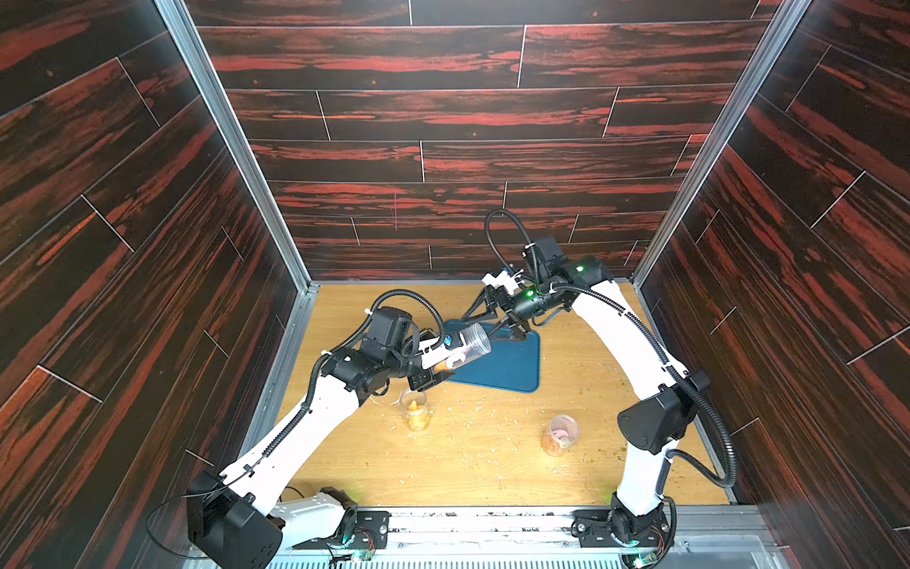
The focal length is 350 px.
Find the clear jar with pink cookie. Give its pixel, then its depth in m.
(562, 435), 0.837 m
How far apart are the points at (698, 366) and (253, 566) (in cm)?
107.1
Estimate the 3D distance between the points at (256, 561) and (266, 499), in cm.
8.3
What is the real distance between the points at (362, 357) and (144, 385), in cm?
41.6
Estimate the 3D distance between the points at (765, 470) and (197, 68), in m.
1.488
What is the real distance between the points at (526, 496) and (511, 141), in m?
0.852
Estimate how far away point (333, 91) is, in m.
0.785
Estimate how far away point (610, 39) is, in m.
0.711
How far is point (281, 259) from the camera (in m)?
1.133
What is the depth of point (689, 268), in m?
0.988
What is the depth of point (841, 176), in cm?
59.2
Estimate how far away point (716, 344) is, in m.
0.879
